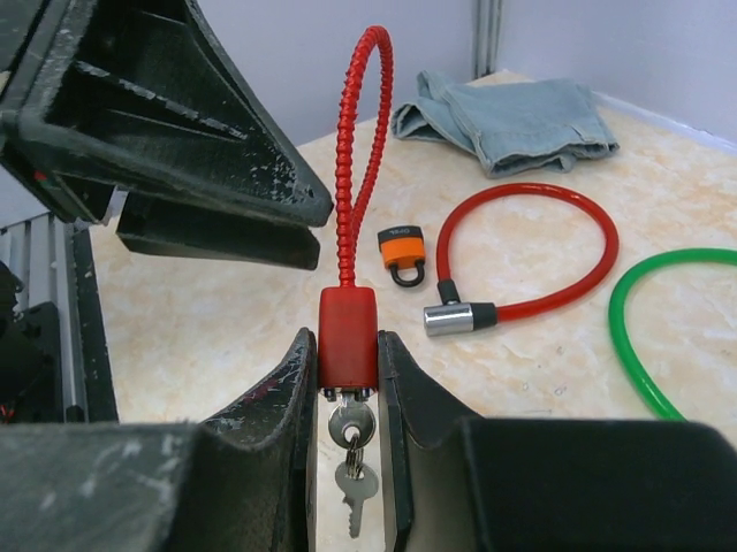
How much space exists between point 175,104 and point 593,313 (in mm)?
366

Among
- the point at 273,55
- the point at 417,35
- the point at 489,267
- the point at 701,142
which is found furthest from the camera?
the point at 417,35

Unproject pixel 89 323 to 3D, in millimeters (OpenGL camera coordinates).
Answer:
(-288, -45, -462)

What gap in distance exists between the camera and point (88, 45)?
0.406 ft

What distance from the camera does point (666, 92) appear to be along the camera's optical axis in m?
0.573

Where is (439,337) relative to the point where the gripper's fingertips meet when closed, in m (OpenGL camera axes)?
(0.065, -0.030, -0.240)

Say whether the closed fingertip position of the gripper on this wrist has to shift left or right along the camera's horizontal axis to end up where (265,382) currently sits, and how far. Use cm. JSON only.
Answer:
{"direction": "left", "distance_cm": 1.9}

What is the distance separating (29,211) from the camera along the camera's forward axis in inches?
23.87

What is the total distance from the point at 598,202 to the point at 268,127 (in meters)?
0.451

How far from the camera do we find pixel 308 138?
740mm

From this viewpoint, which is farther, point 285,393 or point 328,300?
point 328,300

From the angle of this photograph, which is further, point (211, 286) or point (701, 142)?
point (701, 142)

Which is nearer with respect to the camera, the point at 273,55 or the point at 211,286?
the point at 211,286

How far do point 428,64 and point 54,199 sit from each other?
2.428ft

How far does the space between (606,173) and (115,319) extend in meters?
0.567

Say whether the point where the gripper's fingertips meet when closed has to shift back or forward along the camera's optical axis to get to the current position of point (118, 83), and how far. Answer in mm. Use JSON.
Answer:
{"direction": "back", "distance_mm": 24}

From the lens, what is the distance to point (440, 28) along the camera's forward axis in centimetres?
74.2

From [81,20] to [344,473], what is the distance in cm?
15.2

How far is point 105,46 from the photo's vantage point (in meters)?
0.131

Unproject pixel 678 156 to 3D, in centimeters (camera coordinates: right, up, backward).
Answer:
(37.2, 14.7, -53.4)

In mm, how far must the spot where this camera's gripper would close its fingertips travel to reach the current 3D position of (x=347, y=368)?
19

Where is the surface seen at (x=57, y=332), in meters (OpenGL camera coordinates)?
(-0.310, -0.053, -0.445)

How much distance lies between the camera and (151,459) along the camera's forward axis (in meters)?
0.032

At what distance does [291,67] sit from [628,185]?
482mm

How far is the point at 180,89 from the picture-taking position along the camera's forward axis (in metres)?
0.139

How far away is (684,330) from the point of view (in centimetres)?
36.4

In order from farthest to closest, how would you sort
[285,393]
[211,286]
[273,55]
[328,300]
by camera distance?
[273,55] → [211,286] → [328,300] → [285,393]
